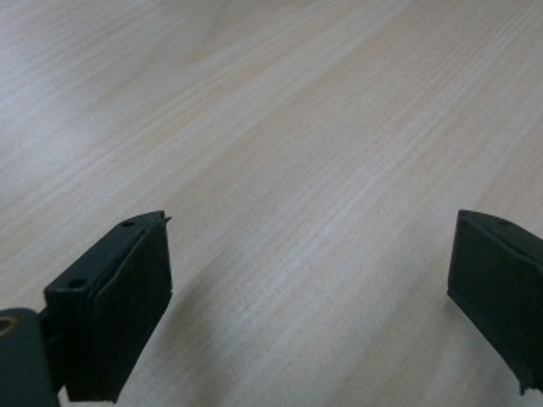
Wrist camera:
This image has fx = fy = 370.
<question>I need to know which of pixel (131, 41) and pixel (518, 124) is farther from the camera.</question>
<answer>Pixel (131, 41).</answer>
<question>I need to know which of pixel (116, 309) and pixel (104, 102) is farther from the camera.</question>
<answer>Pixel (104, 102).</answer>
<question>I need to know which of pixel (467, 234) and pixel (367, 94) is farther from the camera.</question>
<answer>Pixel (367, 94).</answer>
<question>Depth of pixel (14, 61) from the viewer in m? No need to be exact.</question>
<answer>About 0.18m.</answer>
